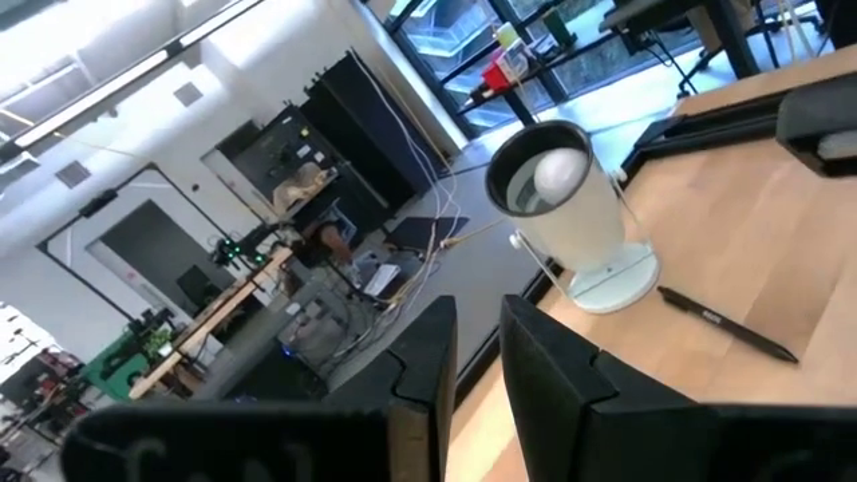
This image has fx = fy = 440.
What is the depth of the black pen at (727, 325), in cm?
38.4
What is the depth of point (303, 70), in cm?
406.7
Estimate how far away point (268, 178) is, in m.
3.117
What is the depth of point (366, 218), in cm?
428.4
